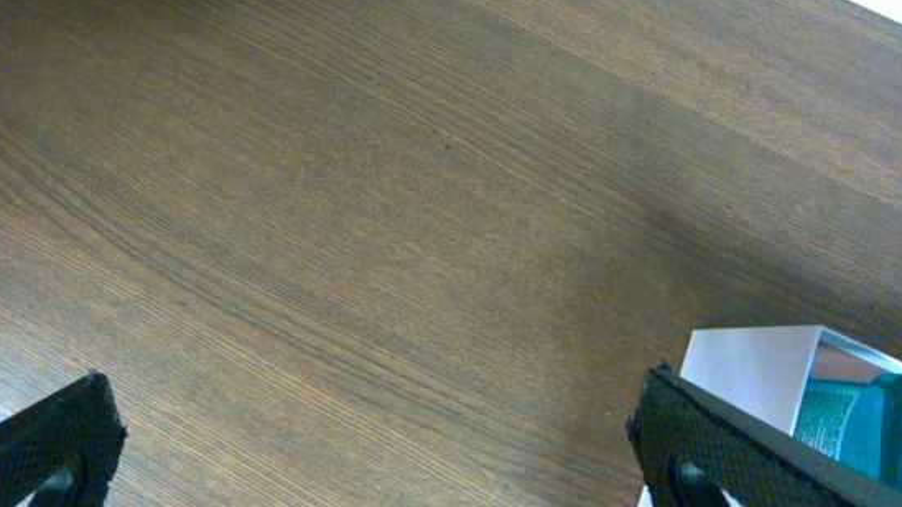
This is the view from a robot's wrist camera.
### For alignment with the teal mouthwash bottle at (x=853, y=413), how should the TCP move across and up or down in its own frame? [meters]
Right: 0.20 m; down: 0.10 m.

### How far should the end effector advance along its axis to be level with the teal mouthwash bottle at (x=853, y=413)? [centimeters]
Roughly 9 cm.

